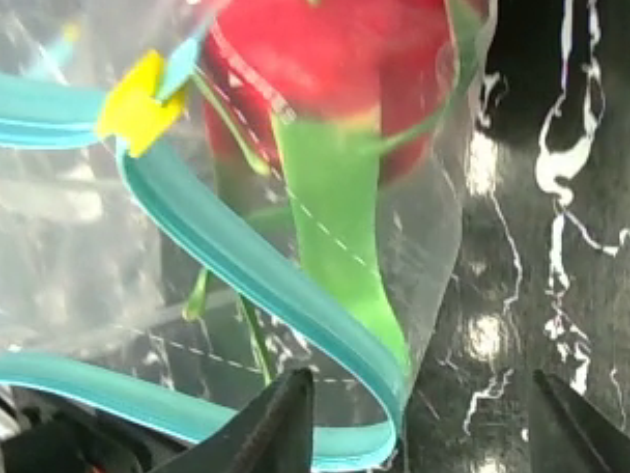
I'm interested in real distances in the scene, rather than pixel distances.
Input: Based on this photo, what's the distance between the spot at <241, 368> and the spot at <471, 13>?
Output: 0.272 metres
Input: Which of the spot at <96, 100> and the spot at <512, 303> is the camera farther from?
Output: the spot at <512, 303>
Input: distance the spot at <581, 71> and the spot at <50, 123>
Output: 0.173 metres
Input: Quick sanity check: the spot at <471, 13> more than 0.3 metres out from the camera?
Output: no
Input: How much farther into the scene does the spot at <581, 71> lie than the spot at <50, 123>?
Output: 0.109 metres
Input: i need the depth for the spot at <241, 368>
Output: 0.451 metres
